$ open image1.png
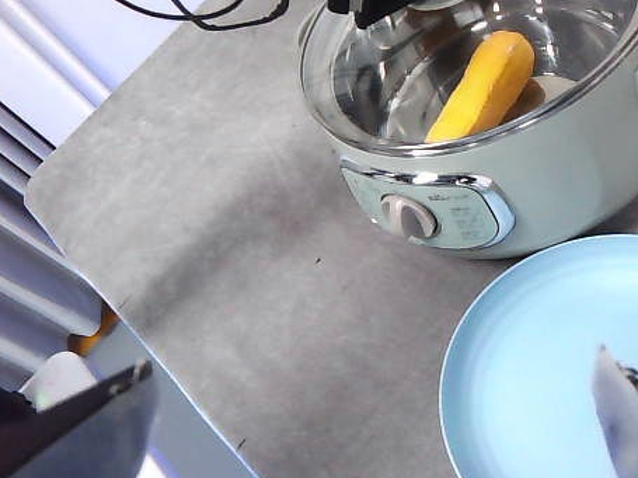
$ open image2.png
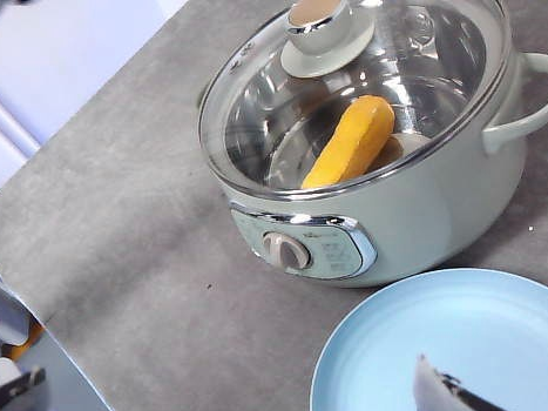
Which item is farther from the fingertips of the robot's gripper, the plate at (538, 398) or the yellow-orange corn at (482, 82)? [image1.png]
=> the yellow-orange corn
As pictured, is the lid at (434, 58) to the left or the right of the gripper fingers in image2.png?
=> right
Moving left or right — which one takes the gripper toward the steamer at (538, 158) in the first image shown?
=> right
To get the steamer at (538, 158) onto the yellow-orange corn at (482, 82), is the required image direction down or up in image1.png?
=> up
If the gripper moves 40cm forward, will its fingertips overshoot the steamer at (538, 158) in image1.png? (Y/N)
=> Y
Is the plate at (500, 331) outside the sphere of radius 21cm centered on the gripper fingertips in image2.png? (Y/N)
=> Y
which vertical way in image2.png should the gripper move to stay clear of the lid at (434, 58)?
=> down
